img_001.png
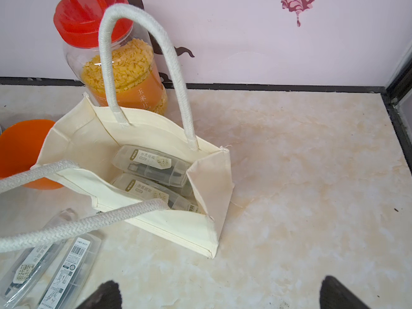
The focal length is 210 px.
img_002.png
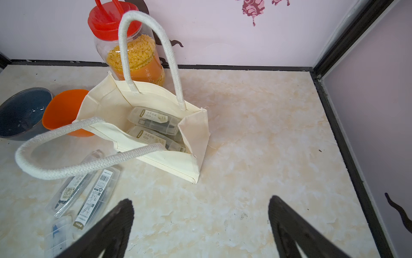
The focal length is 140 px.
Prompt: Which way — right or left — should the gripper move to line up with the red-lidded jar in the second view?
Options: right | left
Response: left

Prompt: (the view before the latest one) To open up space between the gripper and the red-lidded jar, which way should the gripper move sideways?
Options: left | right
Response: right

